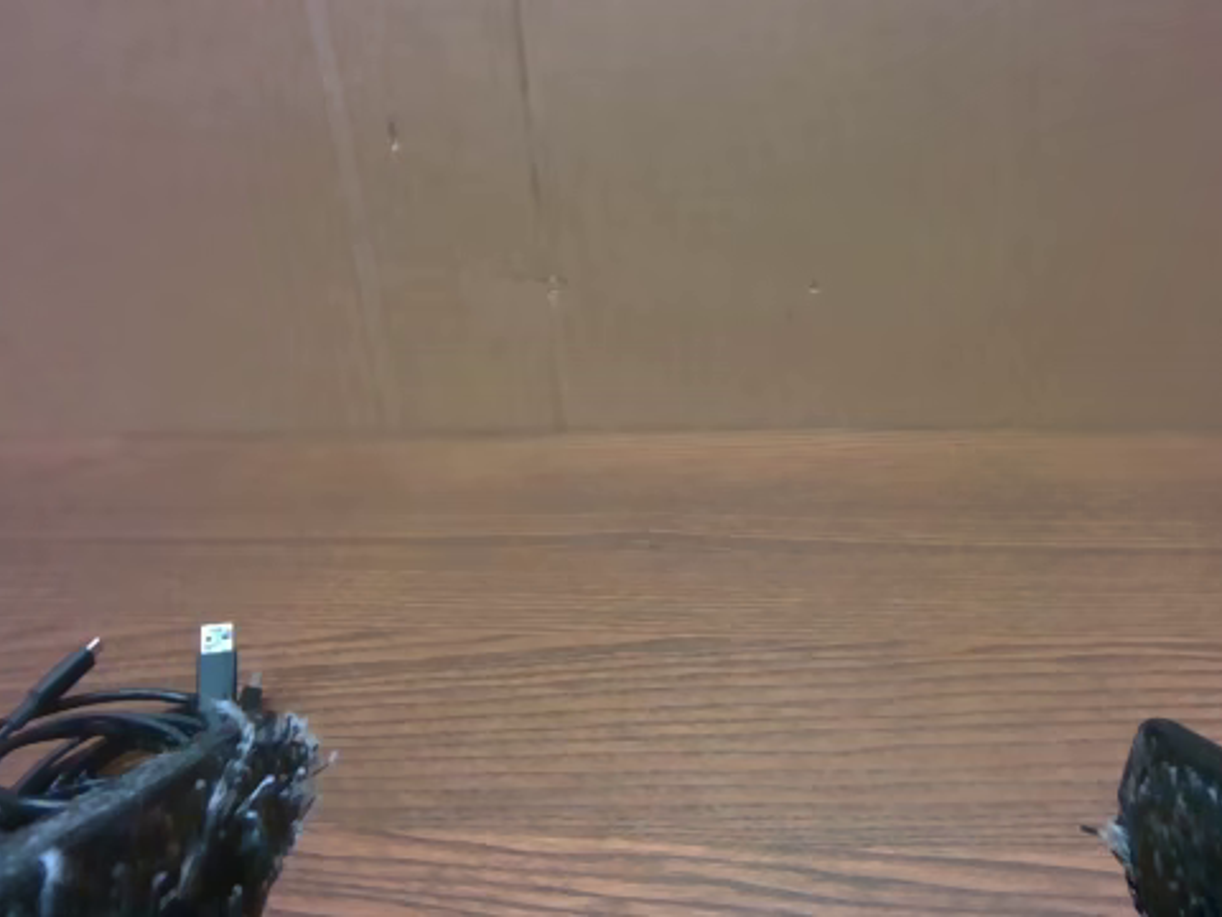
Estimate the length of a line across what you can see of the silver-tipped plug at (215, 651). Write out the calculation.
Physical size ≈ 3.2 cm
Opposite edges: (214, 625), (219, 699)
Size in the image = √((219 − 214)² + (699 − 625)²) = 74 px
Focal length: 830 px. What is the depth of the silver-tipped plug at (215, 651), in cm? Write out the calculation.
Depth = focal length × physical size / size in the image = 830 × 3.2 / 74 = 35.9 cm
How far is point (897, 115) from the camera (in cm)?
53.9
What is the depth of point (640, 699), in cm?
37.3
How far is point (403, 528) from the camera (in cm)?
52.1
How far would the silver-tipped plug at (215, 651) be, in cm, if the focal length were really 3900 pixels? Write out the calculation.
Depth = focal length × physical size / size in the image = 3900 × 3.2 / 74 = 168.6 cm
